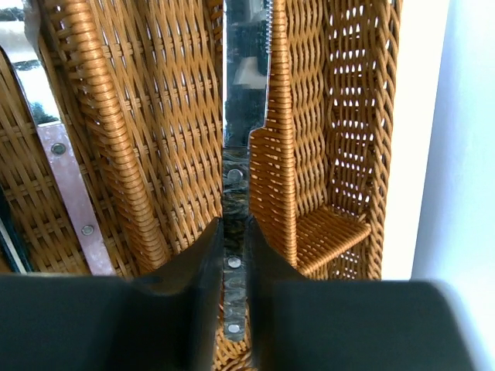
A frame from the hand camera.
(1) distance left right from fingers to the iridescent knife near (246,17), in cm?
Solution: 0.6 to the right
(2) How far is the iridescent knife near (246,17) from where the picture was taken, in cm? Just the number.
Solution: 9.6
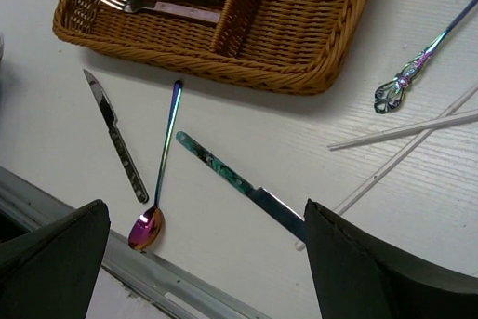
(3) distance left right from fingers to the red-purple spoon near (148,227), in cm?
Solution: 7.7 to the left
(4) How far is the red-purple spoon near (148,227) from where the picture was taken, in cm? Just the number.
Solution: 40.9
